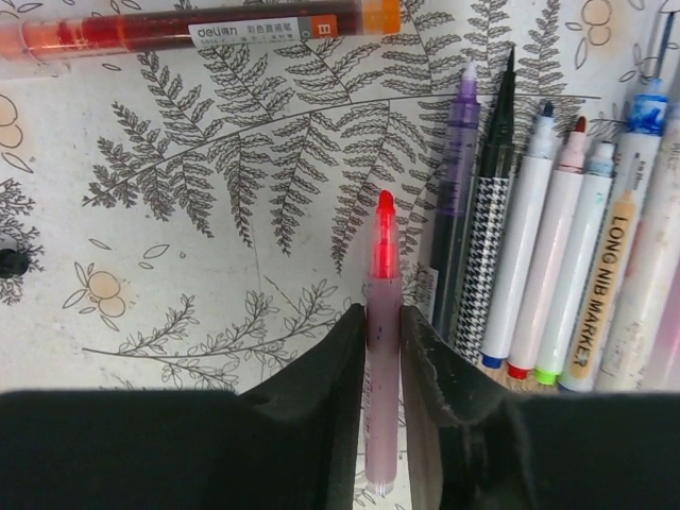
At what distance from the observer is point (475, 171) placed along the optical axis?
139mm

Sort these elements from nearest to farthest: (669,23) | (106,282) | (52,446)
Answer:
(52,446)
(669,23)
(106,282)

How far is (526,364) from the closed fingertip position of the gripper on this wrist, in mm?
52

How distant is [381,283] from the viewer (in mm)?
141

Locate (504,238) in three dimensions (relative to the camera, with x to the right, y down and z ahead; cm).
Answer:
(5.3, -0.5, 14.4)

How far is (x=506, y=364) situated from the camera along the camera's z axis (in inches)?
6.25

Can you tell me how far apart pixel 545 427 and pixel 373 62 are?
12.7 cm

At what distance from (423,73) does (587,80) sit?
51mm

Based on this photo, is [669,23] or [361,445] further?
[361,445]

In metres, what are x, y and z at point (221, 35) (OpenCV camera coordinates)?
(-0.033, -0.061, 0.132)

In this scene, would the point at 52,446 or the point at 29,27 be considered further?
the point at 29,27

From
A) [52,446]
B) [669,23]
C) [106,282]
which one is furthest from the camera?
[106,282]

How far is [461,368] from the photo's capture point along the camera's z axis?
0.300ft

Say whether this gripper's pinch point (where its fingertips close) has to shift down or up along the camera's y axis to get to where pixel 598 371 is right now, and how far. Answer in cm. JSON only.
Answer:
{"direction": "down", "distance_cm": 2.0}

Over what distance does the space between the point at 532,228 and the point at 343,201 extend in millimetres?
61

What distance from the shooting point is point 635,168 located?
13.1 centimetres

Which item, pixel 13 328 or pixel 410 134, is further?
pixel 13 328

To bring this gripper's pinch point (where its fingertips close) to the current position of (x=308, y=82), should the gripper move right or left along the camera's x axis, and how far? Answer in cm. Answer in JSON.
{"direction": "left", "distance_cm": 2.3}

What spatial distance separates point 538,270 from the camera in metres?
0.143

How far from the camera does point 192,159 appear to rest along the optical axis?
0.486 ft

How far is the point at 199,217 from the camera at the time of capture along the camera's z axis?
0.153 m

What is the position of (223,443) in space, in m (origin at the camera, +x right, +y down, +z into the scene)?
(-0.010, 0.016, 0.039)

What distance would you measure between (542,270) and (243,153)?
4.00 inches

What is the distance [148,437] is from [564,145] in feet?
0.473

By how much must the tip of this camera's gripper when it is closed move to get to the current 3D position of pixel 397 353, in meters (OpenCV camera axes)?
(0.005, 0.012, -0.001)

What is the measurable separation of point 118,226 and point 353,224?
0.248 feet

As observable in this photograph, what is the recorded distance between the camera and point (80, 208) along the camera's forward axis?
154mm
